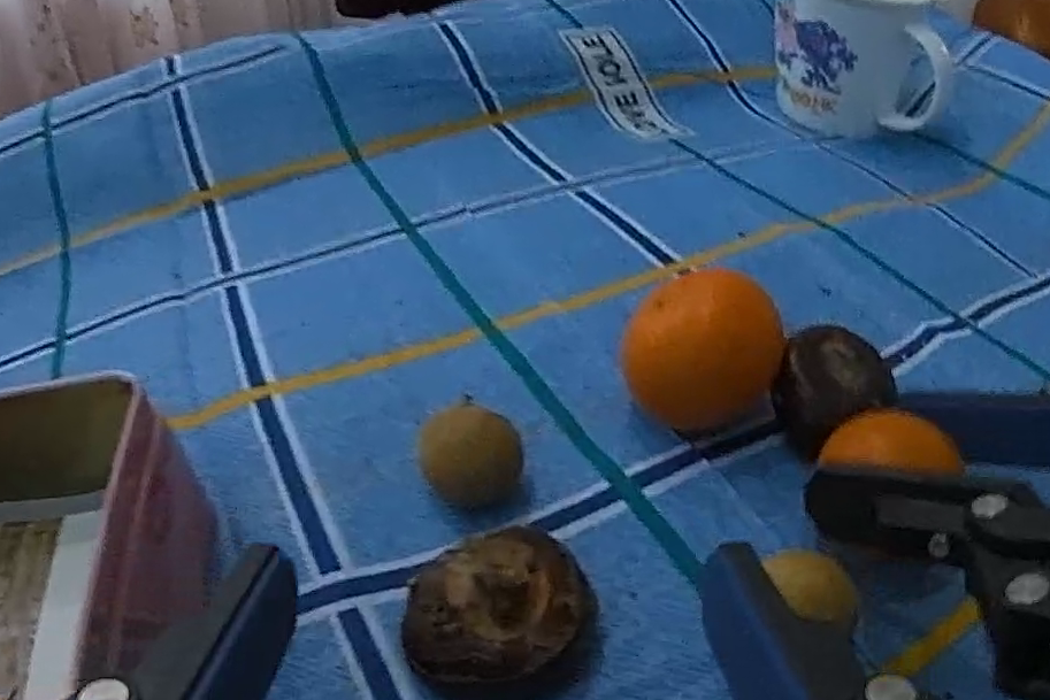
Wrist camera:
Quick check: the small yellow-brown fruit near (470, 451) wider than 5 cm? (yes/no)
no
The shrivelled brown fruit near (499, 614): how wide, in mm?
The shrivelled brown fruit near (499, 614): about 41 mm.
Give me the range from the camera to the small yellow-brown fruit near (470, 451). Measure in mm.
Maybe 170 mm.
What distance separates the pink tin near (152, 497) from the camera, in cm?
14.2 cm.
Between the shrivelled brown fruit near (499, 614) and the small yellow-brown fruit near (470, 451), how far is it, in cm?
About 4.7 cm, straight-line.
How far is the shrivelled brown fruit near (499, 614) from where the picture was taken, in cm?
Approximately 13.3 cm.
